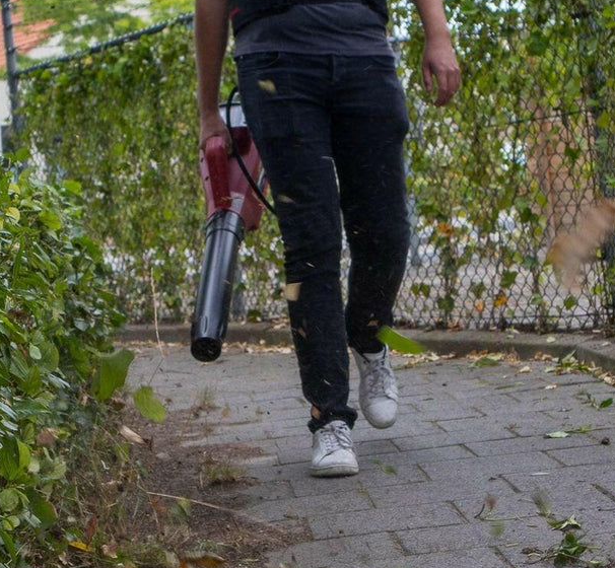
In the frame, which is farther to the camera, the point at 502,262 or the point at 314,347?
the point at 502,262

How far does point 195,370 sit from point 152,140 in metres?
2.56

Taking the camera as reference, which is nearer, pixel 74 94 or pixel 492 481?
pixel 492 481

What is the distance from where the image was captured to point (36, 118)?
12326mm

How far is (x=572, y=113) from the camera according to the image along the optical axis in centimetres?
744

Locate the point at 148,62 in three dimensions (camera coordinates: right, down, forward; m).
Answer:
(-1.14, -1.59, 10.68)

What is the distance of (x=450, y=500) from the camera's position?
4531 millimetres

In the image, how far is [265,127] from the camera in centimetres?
498

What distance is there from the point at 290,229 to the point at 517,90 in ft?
10.6

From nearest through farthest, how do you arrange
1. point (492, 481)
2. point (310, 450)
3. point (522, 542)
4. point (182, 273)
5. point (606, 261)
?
1. point (522, 542)
2. point (492, 481)
3. point (310, 450)
4. point (606, 261)
5. point (182, 273)

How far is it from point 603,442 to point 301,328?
112 centimetres

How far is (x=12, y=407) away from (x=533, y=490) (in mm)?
2266

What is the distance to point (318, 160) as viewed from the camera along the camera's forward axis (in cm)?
498

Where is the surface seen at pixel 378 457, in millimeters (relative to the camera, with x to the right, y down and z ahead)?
(251, 621, 5319)

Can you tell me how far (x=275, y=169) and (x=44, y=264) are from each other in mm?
1468

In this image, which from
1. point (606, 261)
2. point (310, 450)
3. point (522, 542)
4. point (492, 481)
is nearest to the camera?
point (522, 542)

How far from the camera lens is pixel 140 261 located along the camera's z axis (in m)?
11.0

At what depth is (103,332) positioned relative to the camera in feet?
18.4

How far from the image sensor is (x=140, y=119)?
35.4 ft

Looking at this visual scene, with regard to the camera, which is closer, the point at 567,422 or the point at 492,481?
the point at 492,481

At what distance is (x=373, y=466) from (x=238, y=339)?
482 cm

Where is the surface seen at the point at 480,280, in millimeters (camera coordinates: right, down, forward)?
(982, -20, 8507)

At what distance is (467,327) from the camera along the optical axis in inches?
345
